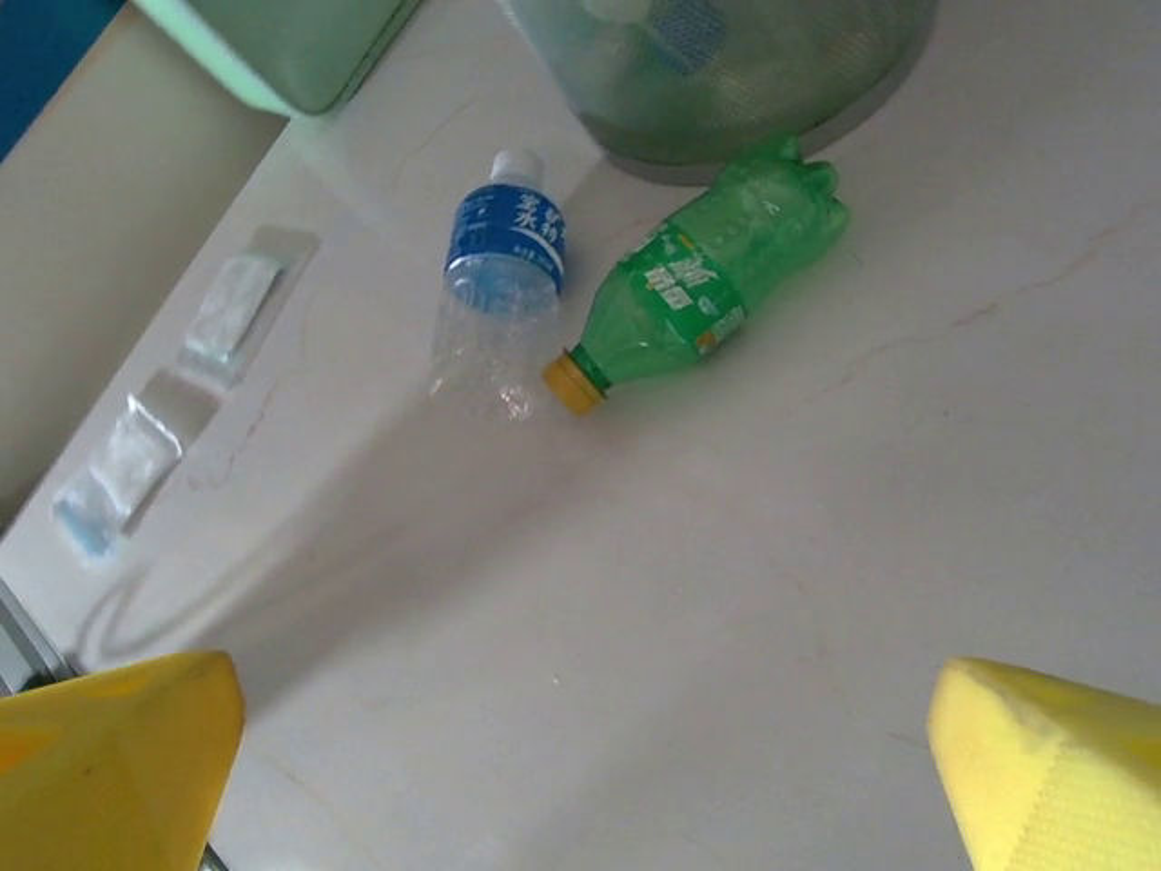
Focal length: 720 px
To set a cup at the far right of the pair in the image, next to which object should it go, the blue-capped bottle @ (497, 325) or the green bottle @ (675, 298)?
The green bottle.
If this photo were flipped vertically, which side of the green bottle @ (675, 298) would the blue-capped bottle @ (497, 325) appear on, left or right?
Left.
